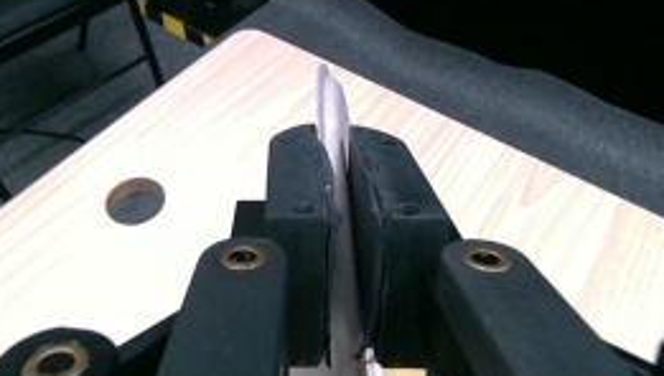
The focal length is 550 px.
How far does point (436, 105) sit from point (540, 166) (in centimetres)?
87.0

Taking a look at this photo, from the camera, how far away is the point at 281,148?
100mm

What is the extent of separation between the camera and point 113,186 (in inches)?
18.33

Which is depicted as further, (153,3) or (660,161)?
(153,3)

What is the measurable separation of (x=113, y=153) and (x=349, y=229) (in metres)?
0.442

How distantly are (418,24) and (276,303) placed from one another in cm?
150.8

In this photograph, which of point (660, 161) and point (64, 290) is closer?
point (64, 290)

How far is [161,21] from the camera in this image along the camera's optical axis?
168.0 centimetres

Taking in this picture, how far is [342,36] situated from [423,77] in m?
0.265

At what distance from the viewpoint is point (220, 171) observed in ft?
1.586

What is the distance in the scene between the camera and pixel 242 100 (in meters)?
0.541

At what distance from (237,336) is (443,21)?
1.472 m

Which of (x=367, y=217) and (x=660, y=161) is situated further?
(x=660, y=161)

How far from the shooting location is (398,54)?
1.475m

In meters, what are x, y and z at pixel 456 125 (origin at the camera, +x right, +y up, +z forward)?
(0.117, 0.060, 0.533)

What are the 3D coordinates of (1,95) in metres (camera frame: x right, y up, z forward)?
(-0.899, 0.251, 1.415)

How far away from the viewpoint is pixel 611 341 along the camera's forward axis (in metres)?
0.410

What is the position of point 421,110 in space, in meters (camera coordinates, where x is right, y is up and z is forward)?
(0.086, 0.076, 0.544)

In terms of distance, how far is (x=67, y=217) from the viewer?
0.445 metres

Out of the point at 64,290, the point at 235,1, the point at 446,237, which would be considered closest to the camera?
the point at 446,237

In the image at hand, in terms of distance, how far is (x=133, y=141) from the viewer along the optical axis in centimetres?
50.0

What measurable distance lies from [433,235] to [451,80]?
1397mm

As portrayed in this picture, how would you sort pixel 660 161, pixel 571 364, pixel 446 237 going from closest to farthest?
pixel 571 364
pixel 446 237
pixel 660 161
